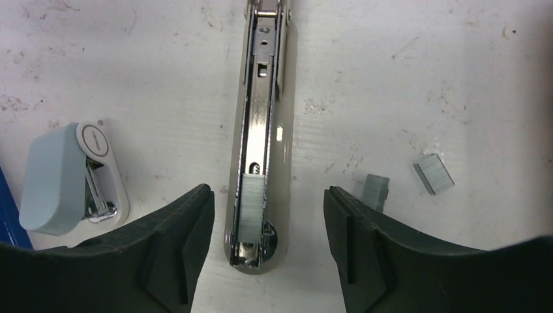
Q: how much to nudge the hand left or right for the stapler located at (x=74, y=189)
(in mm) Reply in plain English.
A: The side offset from the fingertips to the stapler located at (x=74, y=189) works out to 99 mm to the left.
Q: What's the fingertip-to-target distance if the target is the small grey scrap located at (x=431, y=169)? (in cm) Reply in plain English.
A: The distance from the fingertips to the small grey scrap located at (x=431, y=169) is 9.2 cm.
